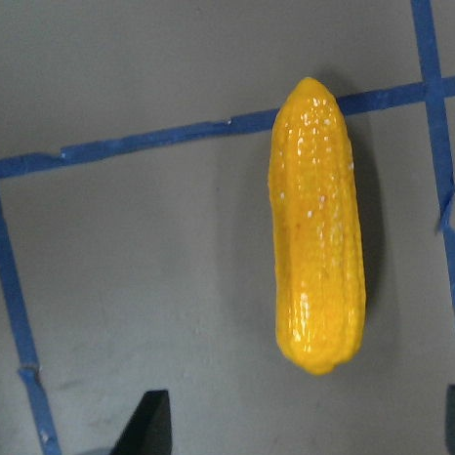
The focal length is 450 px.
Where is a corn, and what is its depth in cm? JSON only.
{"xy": [318, 251], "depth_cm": 19.7}
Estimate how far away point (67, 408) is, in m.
0.245
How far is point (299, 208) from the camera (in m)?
0.197
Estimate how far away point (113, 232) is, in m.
0.236
